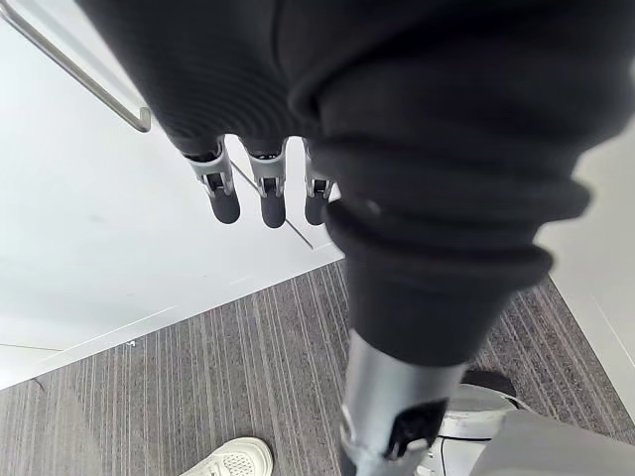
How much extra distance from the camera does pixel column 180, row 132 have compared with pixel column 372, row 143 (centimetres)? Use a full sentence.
The front-to-back separation from pixel column 372, row 143 back to pixel column 180, row 132 is 3.0cm.
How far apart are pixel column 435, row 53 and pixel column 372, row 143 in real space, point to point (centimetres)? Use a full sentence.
The direct distance between pixel column 435, row 53 and pixel column 372, row 143 works out to 1.8cm.
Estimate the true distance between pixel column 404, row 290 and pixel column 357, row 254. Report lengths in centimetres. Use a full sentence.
The 3D distance between pixel column 404, row 290 and pixel column 357, row 254 comes to 1.3cm.
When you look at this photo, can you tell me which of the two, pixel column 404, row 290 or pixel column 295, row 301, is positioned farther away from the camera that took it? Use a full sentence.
Of the pair pixel column 404, row 290 and pixel column 295, row 301, the one farther out is pixel column 295, row 301.
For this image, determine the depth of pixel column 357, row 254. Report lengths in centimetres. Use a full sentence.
The photo places pixel column 357, row 254 at a depth of 6.8cm.
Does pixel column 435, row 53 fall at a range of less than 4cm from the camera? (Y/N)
N
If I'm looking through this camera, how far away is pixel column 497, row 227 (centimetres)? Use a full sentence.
Seen from the camera, pixel column 497, row 227 lies at a depth of 6.3cm.
